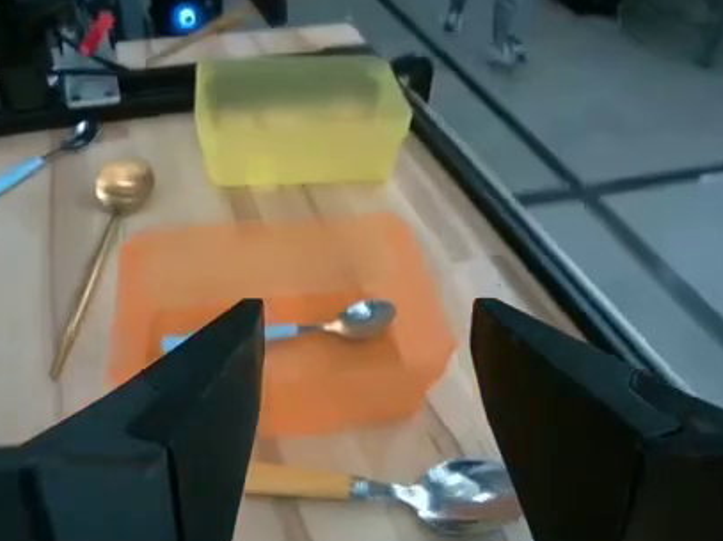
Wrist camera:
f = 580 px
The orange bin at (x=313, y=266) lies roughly 317 millimeters from the fingertips.
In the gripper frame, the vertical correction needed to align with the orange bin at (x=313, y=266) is 120 millimeters down.
